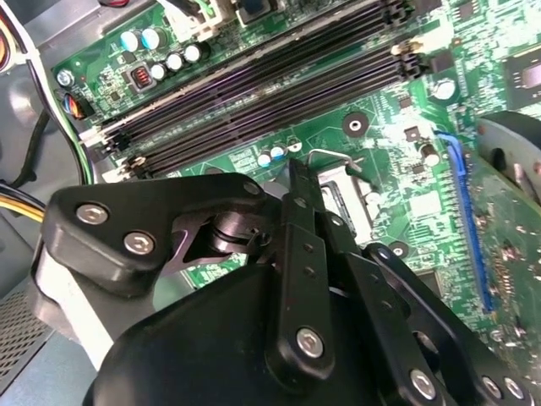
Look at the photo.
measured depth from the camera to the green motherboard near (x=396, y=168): 16.0 cm
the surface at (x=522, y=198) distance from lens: 9.6 cm
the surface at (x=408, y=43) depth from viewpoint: 12.2 cm
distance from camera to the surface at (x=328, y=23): 12.8 cm
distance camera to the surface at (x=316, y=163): 16.5 cm
